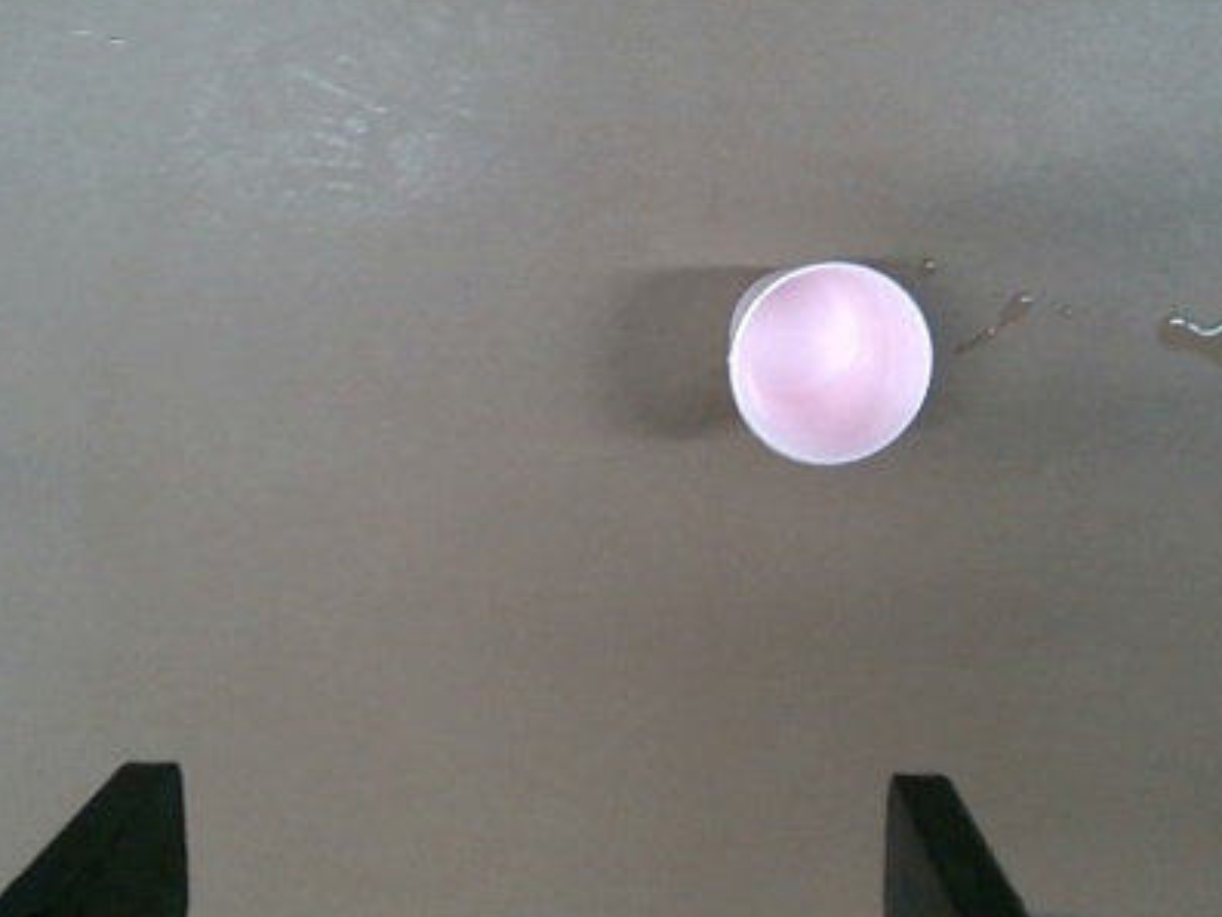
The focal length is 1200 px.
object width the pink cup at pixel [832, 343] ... 8 cm
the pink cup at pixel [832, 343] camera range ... 51 cm
